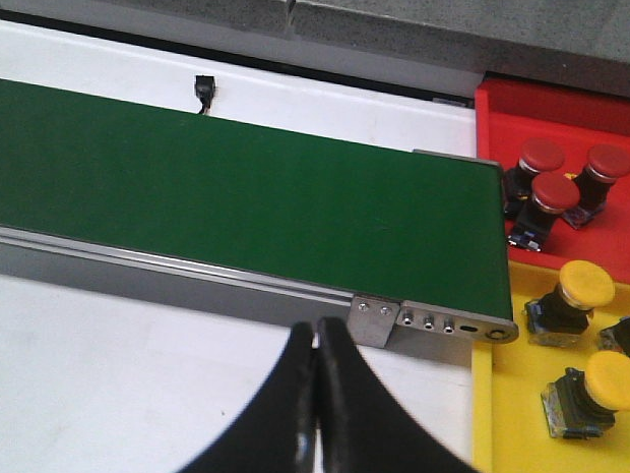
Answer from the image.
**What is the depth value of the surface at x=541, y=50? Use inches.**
19.8

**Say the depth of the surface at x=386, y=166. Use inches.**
16.4

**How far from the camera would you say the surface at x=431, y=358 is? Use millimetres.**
393

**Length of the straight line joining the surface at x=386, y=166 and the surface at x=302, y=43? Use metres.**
0.230

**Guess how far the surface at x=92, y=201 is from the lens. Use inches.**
14.6

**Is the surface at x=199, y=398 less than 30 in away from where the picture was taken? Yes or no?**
Yes.

